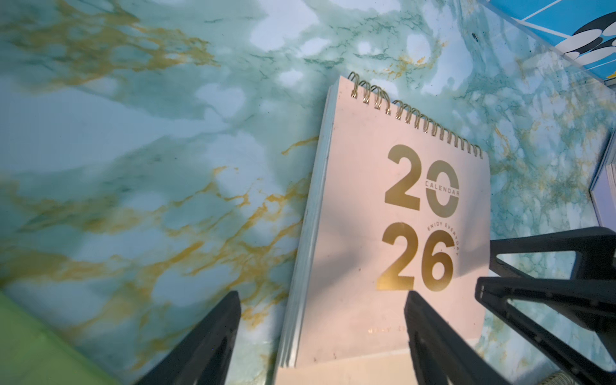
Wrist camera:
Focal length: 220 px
- Now determine: the surface at [68, 352] or the surface at [346, 44], which is farther from the camera?
= surface at [346, 44]
- Please determine how far apart the surface at [89, 65] and the surface at [136, 132] are. Measure in centimeters. Round it. Leave out the unit.
= 3
- I want to know how far the surface at [244, 192] is from the camera. Measure in centimeters. Round it. Leave out the unit.
= 10
